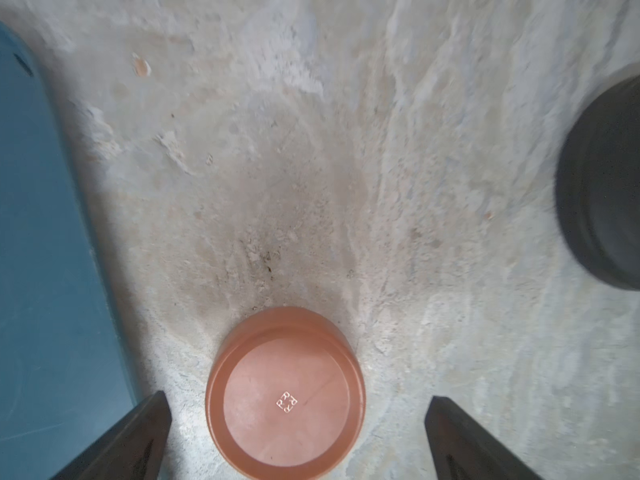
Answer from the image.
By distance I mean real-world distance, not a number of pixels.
Prompt: Give me the direct distance from the spot at column 491, row 426 to the spot at column 509, row 123.
Response: About 6.6 in.

Prompt: Which sits in front relative to the camera, the spot at column 509, row 123 or the brown lid at column 287, row 399?
Response: The brown lid at column 287, row 399.

Prompt: depth of the spot at column 36, row 250
Response: About 4.9 in.

Prompt: Which is closer to where the photo was taken from, the spot at column 69, row 187 or the spot at column 491, row 426?
Response: The spot at column 69, row 187.

